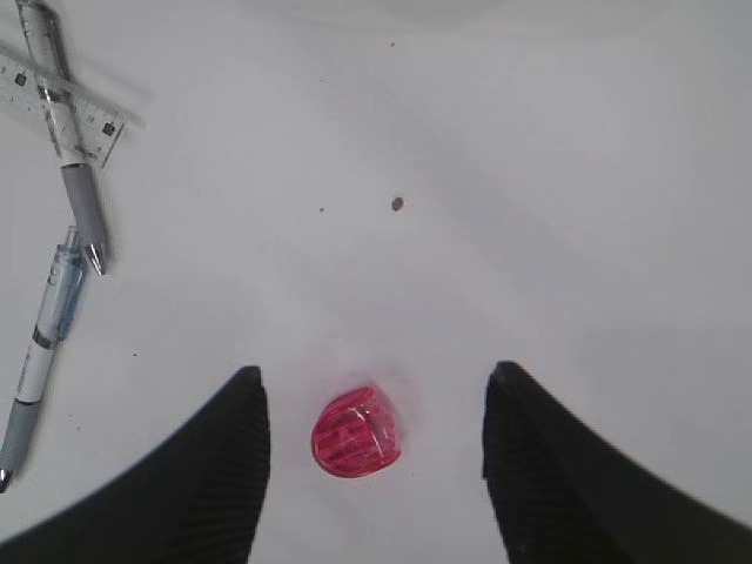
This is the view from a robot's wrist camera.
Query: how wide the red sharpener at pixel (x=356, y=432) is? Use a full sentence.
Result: Measured across, the red sharpener at pixel (x=356, y=432) comes to 1.8 inches.
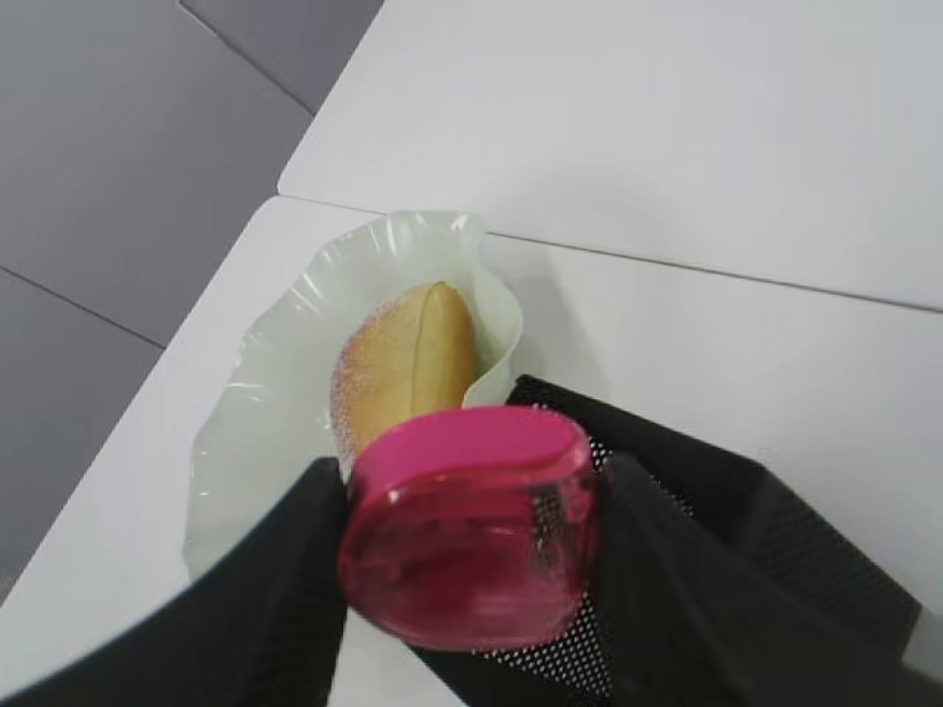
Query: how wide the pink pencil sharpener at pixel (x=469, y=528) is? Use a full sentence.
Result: Measured across, the pink pencil sharpener at pixel (x=469, y=528) comes to 1.4 inches.
